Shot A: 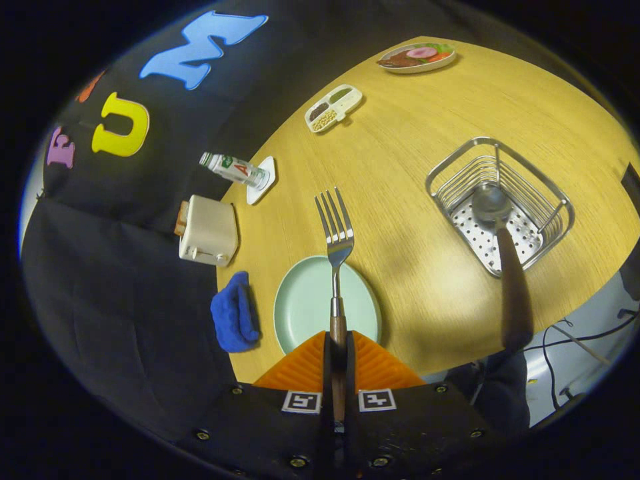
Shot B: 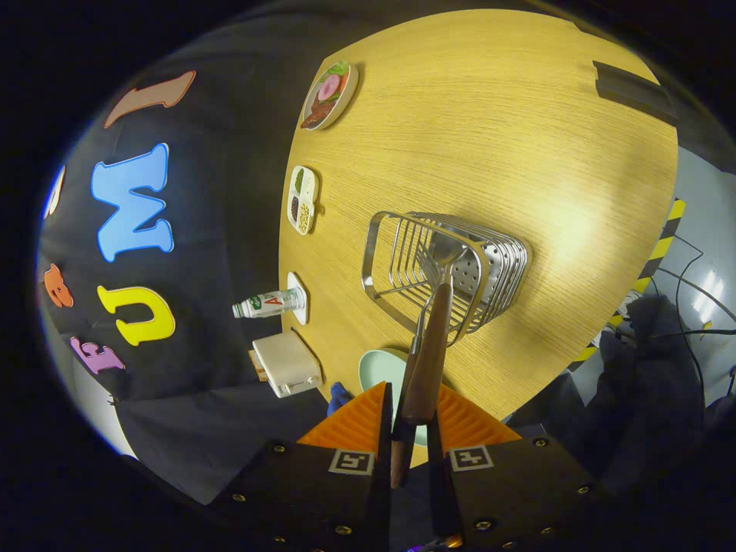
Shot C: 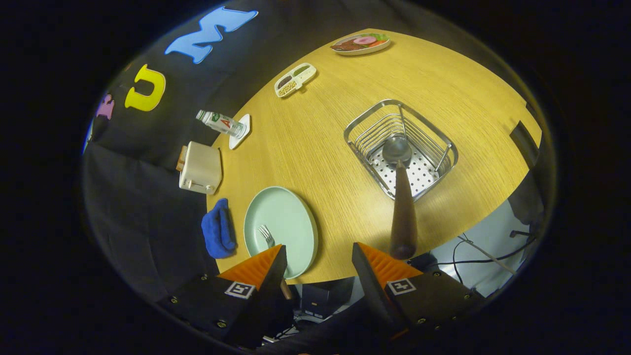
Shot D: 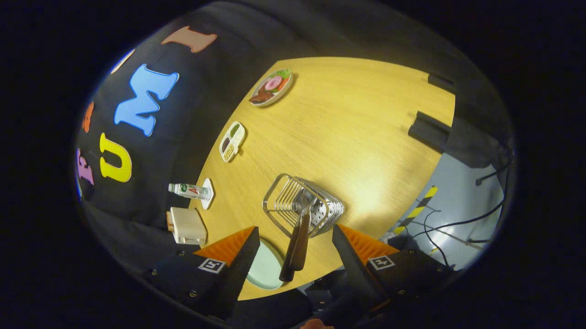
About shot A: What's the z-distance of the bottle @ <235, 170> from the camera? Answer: 447 mm.
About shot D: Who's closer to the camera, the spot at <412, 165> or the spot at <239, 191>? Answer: The spot at <412, 165>.
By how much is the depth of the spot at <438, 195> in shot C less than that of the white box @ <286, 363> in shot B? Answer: 418 mm.
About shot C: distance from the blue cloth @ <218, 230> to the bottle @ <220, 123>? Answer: 357 mm.
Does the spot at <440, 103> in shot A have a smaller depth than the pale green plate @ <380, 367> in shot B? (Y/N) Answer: Y.
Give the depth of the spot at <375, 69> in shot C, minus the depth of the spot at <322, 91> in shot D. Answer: -79 mm.
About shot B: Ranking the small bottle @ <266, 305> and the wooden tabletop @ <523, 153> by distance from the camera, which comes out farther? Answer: The small bottle.
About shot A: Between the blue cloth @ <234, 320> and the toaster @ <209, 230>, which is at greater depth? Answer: The toaster.
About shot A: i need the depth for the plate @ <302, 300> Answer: 318 mm.
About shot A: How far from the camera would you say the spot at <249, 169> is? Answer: 473 mm.
